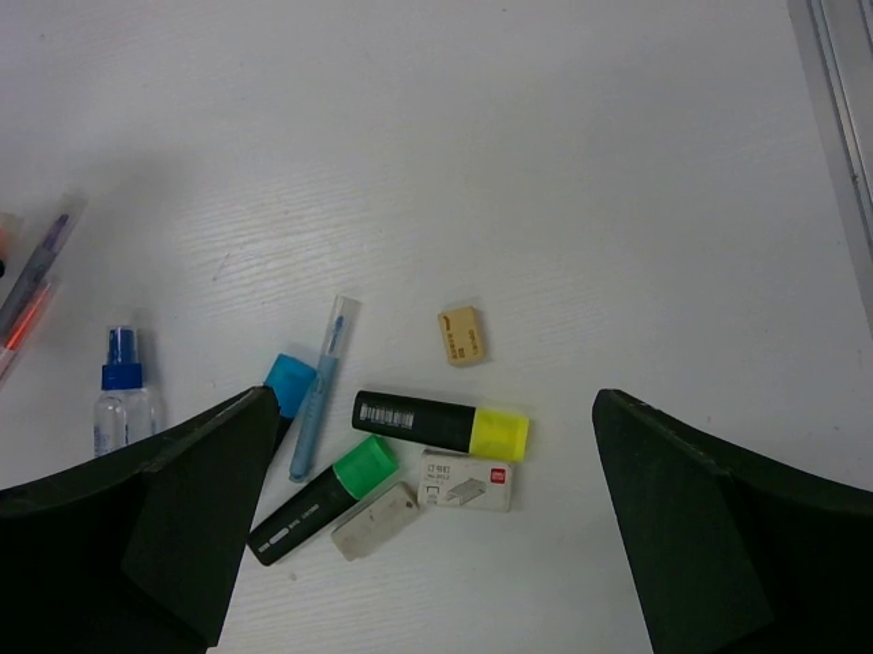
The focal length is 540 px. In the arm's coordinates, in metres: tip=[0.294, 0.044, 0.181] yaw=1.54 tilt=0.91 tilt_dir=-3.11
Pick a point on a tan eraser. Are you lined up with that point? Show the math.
Tan eraser: at (461, 334)
Going straight down, the gripper lands at: (460, 375)
Gap right in the image ≈ 0.001 m
Gap up in the image ≈ 0.024 m
Image right, in the arm's axes = (cos(yaw), sin(yaw)) = (cos(1.54), sin(1.54)) = (0.031, 1.000)
Image up, in the arm's axes = (-sin(yaw), cos(yaw)) = (-1.000, 0.031)
Move = gap right · image right + gap up · image up = 0.001 · (0.031, 1.000) + 0.024 · (-1.000, 0.031) = (-0.024, 0.002) m
Target = tip + move = (0.294, 0.044) + (-0.024, 0.002) = (0.270, 0.046) m
Distance to move = √((-0.024)² + 0.002²) = 0.024 m
Lined up (within 0.02 m)? 0.024 ≥ 0.02, so no
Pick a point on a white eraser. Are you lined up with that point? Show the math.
White eraser: at (379, 521)
Going straight down, the gripper lands at: (460, 375)
Gap right in the image ≈ -0.048 m
Gap up in the image ≈ -0.087 m
Image right, in the arm's axes = (cos(yaw), sin(yaw)) = (cos(1.54), sin(1.54)) = (0.031, 1.000)
Image up, in the arm's axes = (-sin(yaw), cos(yaw)) = (-1.000, 0.031)
Move = gap right · image right + gap up · image up = -0.048 · (0.031, 1.000) + (-0.087) · (-1.000, 0.031) = (0.086, -0.051) m
Target = tip + move = (0.294, 0.044) + (0.086, -0.051) = (0.380, -0.007) m
Distance to move = √(0.086² + (-0.051)²) = 0.100 m
Lined up (within 0.02 m)? 0.100 ≥ 0.02, so no
